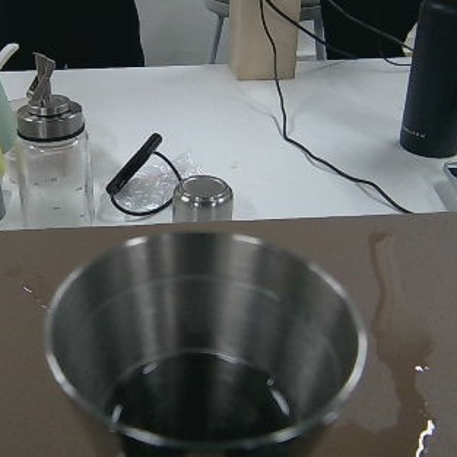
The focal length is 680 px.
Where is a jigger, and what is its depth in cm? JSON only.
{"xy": [206, 351], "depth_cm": 23.3}
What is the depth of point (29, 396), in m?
0.34
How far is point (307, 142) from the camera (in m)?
0.86
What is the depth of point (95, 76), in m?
1.11
